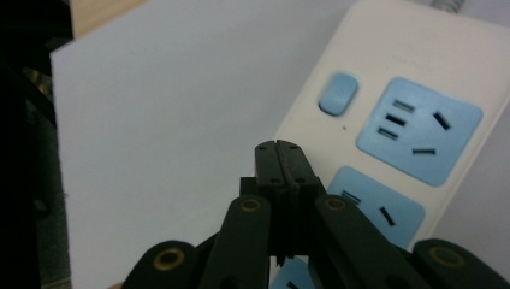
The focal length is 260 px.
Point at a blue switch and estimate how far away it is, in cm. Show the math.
Pixel: (338, 93)
Edges: (327, 112), (349, 75)
Span in pixels = √((349 − 327)² + (112 − 75)²) = 43 px
Actual span ≈ 1.8 cm
Depth = focal length × actual span / span in pixels = 260 × 1.8 / 43 = 10.9 cm
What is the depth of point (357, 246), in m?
0.056
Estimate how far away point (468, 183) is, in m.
0.116
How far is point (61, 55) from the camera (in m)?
0.216
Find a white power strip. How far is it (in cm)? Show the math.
Pixel: (401, 102)
Edges: (320, 60), (477, 151)
Span in pixels = √((477 − 320)² + (151 − 60)²) = 181 px
Actual span ≈ 6.9 cm
Depth = focal length × actual span / span in pixels = 260 × 6.9 / 181 = 9.9 cm
